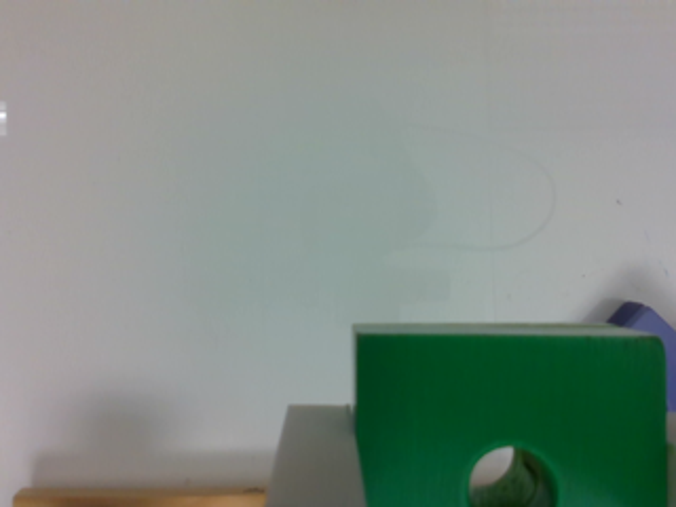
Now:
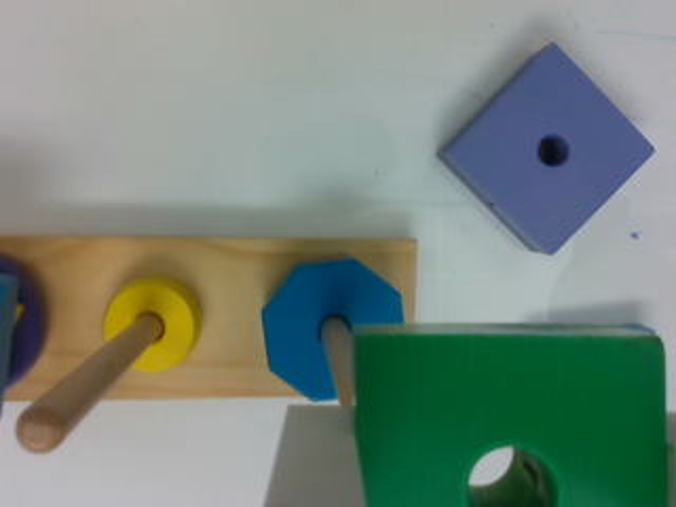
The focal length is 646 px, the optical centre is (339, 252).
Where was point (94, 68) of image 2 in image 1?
[210, 323]
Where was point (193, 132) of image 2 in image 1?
[299, 378]
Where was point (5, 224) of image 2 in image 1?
[124, 469]
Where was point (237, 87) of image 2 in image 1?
[341, 337]
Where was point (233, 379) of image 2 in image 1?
out of view
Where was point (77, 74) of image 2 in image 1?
[194, 329]
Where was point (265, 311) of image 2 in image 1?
out of view
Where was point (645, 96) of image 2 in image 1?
out of view
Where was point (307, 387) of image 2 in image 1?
out of view
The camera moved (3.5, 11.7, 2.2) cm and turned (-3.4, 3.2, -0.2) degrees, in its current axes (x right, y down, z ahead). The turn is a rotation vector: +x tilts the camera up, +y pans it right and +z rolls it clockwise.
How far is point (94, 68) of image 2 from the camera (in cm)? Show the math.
Match in image 1: (210, 323)
Lens distortion: small
Corrected for the turn = (210, 323) rotated by (3.4, -3.2, 0.2) degrees = (173, 285)
Disparity in y = 285 - 68 = 217 px
Pixels from centre = 285 - 252 = 33 px
Depth = (focal length * move down - pixels from centre * move ahead) / disparity = (646 * 11.7 - 33 * 2.2) / 217 = (7558.2 - 72.6) / 217 = 7485.6 / 217 = 34.5 cm
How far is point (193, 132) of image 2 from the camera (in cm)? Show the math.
Match in image 1: (299, 378)
Lens distortion: small
Corrected for the turn = (299, 378) rotated by (3.4, -3.2, 0.2) degrees = (263, 339)
Disparity in y = 339 - 132 = 207 px
Pixels from centre = 339 - 252 = 87 px
Depth = (focal length * move down - pixels from centre * move ahead) / disparity = (646 * 11.7 - 87 * 2.2) / 207 = (7558.2 - 191.4) / 207 = 7366.8 / 207 = 35.6 cm
